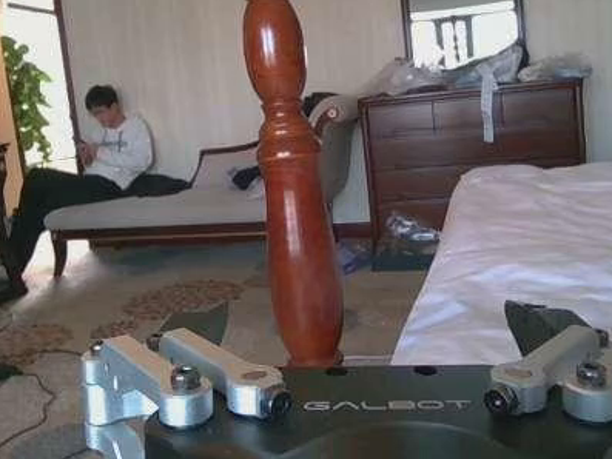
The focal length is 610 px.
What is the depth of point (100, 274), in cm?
358.1
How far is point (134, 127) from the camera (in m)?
4.13
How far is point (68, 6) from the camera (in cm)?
427.1
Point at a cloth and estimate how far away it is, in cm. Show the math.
Pixel: (125, 154)
Edge pixels: (97, 152), (151, 152)
Size in the image = 151 − 97 = 54 px
Real size ≈ 34.4 cm
Distance = focal length × real size ÷ size in the image = 610 × 34.4 ÷ 54 = 388.6 cm
